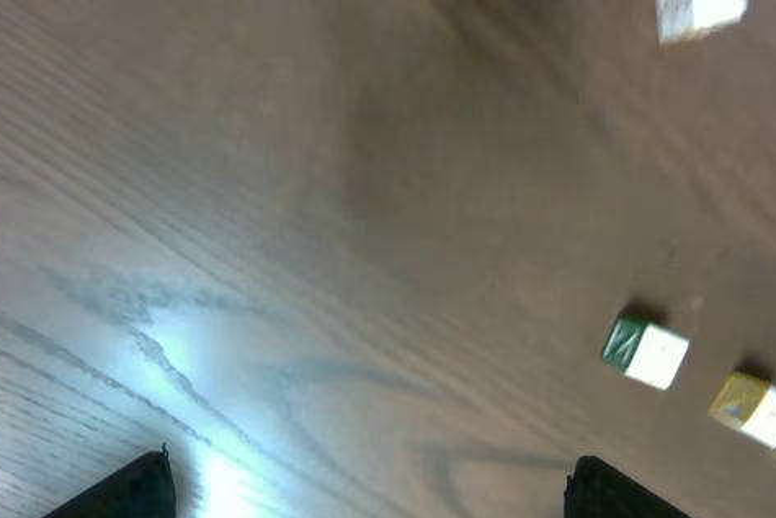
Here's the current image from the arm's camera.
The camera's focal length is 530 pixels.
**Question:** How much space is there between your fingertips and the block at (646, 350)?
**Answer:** From the fingertips, the distance to the block at (646, 350) comes to 10.3 in.

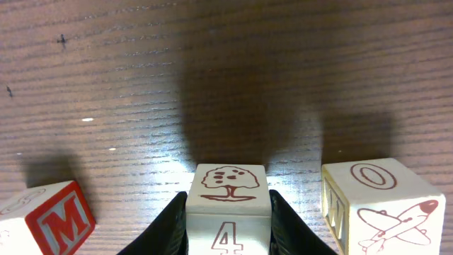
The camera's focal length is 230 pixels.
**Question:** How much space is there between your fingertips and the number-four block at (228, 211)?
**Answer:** From the fingertips, the distance to the number-four block at (228, 211) comes to 0.7 in.

